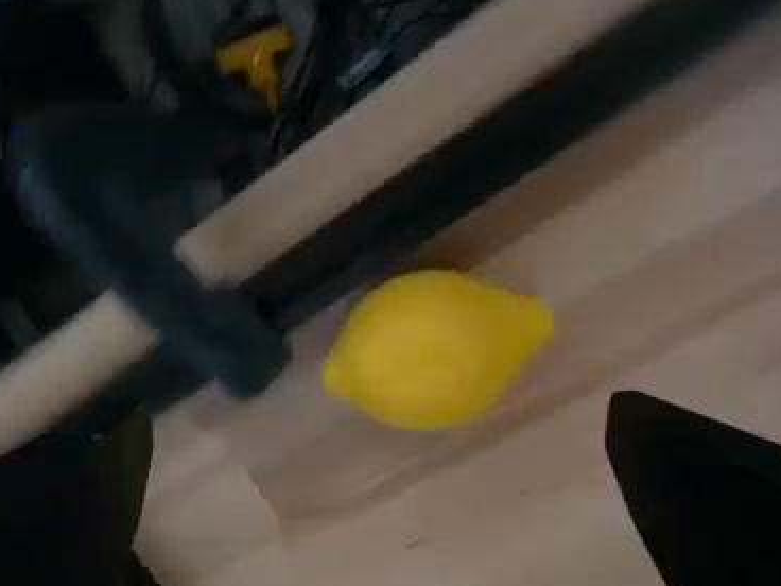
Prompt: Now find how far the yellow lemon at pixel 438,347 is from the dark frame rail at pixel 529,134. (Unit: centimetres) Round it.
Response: The distance is about 6 centimeters.

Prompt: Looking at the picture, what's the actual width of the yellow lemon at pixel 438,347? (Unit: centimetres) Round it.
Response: Looks like 5 centimeters.

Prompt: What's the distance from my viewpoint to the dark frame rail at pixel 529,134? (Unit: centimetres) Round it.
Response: Approximately 17 centimeters.

